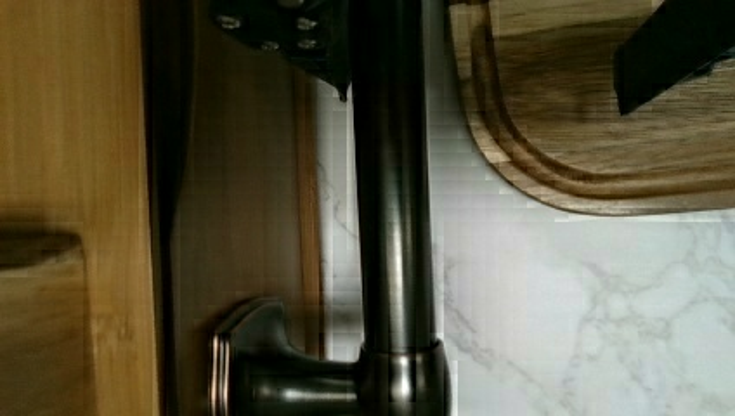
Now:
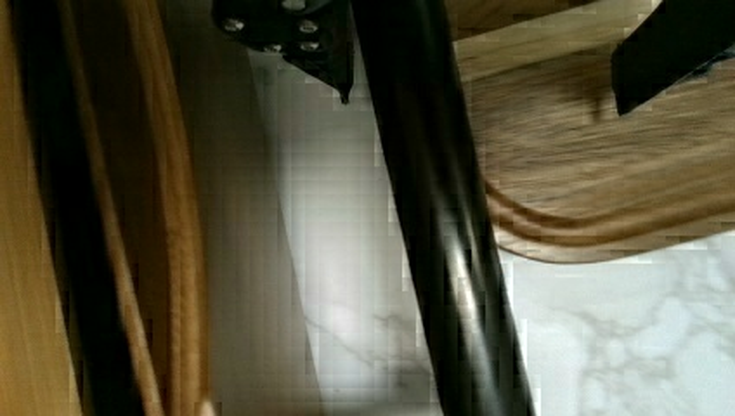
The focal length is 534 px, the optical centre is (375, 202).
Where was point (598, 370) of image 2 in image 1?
[598, 319]
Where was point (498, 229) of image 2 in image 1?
[517, 173]
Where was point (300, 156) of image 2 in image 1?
hidden
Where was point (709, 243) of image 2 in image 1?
[724, 217]
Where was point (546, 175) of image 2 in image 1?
[572, 131]
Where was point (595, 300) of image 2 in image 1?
[605, 255]
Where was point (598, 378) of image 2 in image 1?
[597, 327]
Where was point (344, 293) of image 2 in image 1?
hidden
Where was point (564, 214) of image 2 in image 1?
[582, 167]
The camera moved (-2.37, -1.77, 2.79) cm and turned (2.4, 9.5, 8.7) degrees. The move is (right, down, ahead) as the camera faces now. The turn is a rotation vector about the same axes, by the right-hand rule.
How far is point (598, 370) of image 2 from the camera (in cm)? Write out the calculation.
Match in image 1: (598, 319)
Lens distortion: small
With the camera's turn undone = (598, 319) rotated by (-2.4, -9.5, -8.7) degrees = (517, 308)
Disparity in x = 517 − 598 = -81 px
Pixels from centre = 517 − 375 = 142 px
Depth = (focal length × move right − pixels from centre × move ahead) ÷ disparity = (534 × (-2.37) − 142 × 2.79) ÷ (-81) = (-1265.58 − 396.18) ÷ (-81) = -1661.76 ÷ (-81) = 20.5 cm
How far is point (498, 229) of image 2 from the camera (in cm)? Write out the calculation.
Match in image 1: (517, 173)
Lens distortion: small
With the camera's turn undone = (517, 173) rotated by (-2.4, -9.5, -8.7) degrees = (421, 182)
Disparity in x = 421 − 498 = -77 px
Pixels from centre = 421 − 375 = 46 px
Depth = (focal length × move right − pixels from centre × move ahead) ÷ disparity = (534 × (-2.37) − 46 × 2.79) ÷ (-77) = (-1265.58 − 128.34) ÷ (-77) = -1393.92 ÷ (-77) = 18.1 cm
